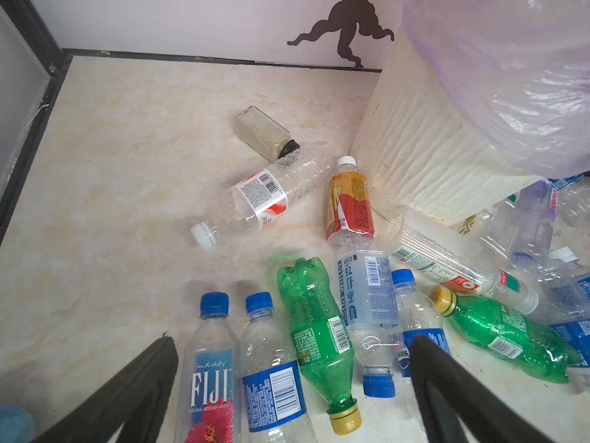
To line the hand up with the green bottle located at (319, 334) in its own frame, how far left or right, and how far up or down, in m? Go 0.030 meters to the right and 0.126 meters down.
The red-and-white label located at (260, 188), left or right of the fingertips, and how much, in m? Just about 0.036 meters to the left.
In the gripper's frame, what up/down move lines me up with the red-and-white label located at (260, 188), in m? The gripper should go 0.026 meters down.
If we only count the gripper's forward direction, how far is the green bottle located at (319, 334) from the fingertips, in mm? About 108 millimeters along the axis.
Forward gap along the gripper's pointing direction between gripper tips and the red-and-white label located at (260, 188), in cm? Roughly 22.8 centimeters.
